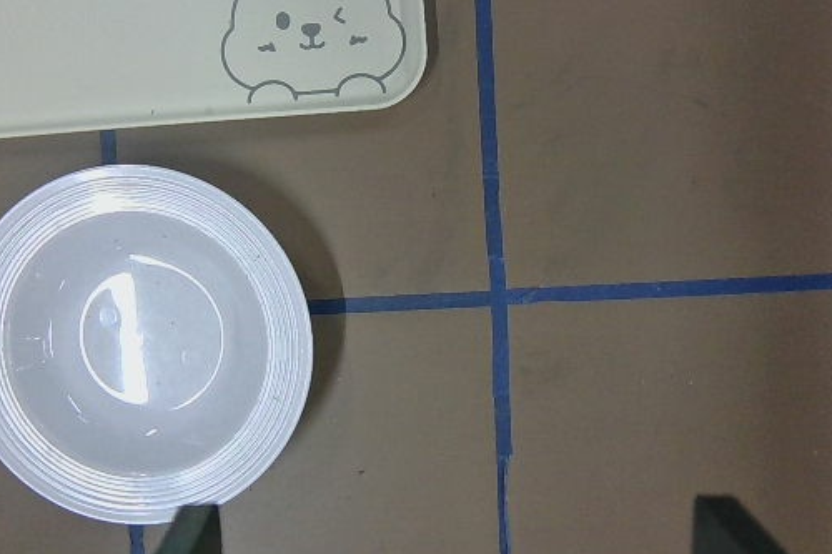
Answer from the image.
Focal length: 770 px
Query: Check: the plate at (133, 341) lies to the left of the end effector?
A. Yes B. No
Result: A
Query: Robot self-check: advance 800 millimetres in gripper direction; still short of the plate at (133, 341)?
A. Yes B. No
Result: B
